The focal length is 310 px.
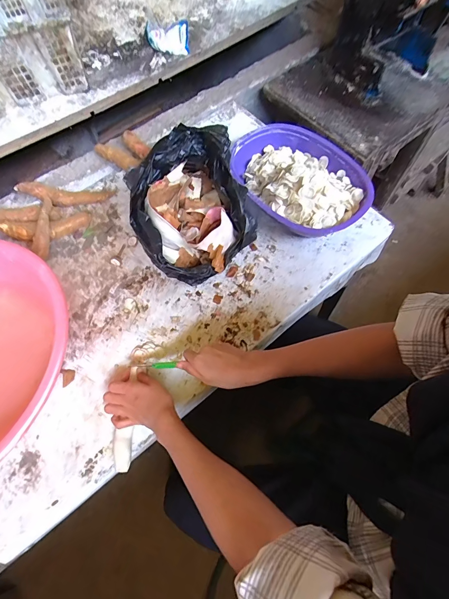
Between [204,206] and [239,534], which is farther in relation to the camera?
[204,206]

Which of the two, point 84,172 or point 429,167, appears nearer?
point 84,172

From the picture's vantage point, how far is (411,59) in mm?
796

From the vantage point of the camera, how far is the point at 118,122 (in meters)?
1.654

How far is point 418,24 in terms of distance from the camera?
68.3cm

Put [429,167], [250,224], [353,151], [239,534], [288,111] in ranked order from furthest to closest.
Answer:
[429,167] > [288,111] > [353,151] > [250,224] > [239,534]

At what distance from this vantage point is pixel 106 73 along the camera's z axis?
2.786 ft

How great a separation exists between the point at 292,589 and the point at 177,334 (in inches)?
15.56

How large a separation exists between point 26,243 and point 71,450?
437 mm

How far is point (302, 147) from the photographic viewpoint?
67.3cm

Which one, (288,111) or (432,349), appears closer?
(432,349)

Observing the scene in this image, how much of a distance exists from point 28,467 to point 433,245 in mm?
1610

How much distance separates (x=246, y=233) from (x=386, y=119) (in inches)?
18.91

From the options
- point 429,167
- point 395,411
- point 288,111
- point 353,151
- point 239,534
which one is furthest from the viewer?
point 429,167

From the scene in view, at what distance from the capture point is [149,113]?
161.0cm

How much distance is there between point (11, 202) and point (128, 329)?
43.7 cm

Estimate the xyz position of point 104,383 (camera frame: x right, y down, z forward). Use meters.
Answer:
(-0.209, 0.147, 0.539)

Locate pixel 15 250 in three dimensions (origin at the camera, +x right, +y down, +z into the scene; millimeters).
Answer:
(-358, -85, 529)

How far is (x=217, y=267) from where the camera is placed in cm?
56.8

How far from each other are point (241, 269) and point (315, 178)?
0.217m

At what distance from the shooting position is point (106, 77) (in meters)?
0.837

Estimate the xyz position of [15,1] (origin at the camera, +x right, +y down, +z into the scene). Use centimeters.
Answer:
(-62.3, -88.8, 92.1)

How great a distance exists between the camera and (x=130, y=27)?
93.3 centimetres
